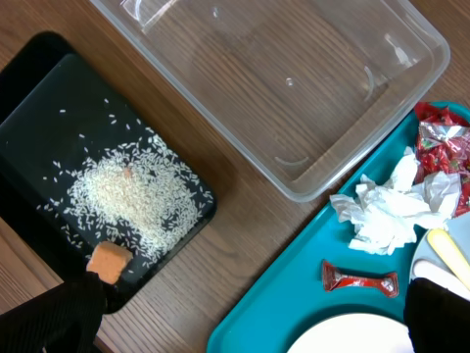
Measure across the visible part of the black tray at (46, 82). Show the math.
Real size ≈ 18.2 cm
Edges: (0, 214), (117, 94)
Size in pixels = sqrt((117 - 0)^2 + (214 - 94)^2) = 168 px
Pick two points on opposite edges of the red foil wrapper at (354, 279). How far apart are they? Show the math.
Real size ≈ 8.4 cm
Edges: (322, 276), (397, 283)
Size in pixels = sqrt((397 - 322)^2 + (283 - 276)^2) = 75 px
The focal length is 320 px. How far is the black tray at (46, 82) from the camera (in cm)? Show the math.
Depth = focal length * real size / size in pixels = 320 * 18.2 / 168 = 34.7 cm
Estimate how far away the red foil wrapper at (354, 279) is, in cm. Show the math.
Depth = focal length * real size / size in pixels = 320 * 8.4 / 75 = 35.8 cm
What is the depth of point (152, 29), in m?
0.37
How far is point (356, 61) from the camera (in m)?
0.36
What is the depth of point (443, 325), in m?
0.08
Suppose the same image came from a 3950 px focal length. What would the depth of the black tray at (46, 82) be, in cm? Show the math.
Depth = focal length * real size / size in pixels = 3950 * 18.2 / 168 = 427.9 cm
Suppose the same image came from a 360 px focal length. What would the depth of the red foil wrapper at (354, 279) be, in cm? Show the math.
Depth = focal length * real size / size in pixels = 360 * 8.4 / 75 = 40.3 cm
